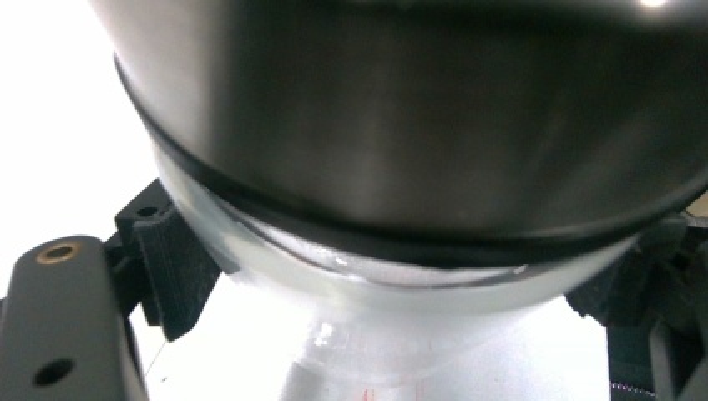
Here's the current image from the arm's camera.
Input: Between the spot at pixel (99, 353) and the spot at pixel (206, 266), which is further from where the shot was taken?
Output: the spot at pixel (206, 266)
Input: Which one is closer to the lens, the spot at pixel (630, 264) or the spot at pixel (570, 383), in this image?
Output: the spot at pixel (630, 264)
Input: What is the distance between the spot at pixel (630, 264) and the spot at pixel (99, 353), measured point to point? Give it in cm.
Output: ~9 centimeters
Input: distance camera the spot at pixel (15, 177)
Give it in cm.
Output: ~20 centimeters
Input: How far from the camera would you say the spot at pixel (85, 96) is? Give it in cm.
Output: ~24 centimeters
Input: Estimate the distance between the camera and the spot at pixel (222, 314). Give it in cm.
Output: ~17 centimeters
